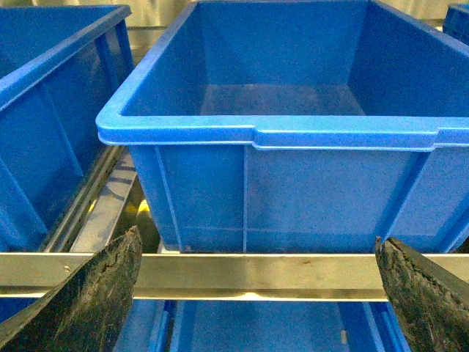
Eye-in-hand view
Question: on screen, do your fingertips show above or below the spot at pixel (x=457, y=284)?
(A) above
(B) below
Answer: A

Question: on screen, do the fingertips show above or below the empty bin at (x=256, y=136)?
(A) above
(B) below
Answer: B

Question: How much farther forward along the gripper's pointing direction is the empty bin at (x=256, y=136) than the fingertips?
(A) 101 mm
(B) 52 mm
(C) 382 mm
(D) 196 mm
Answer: A

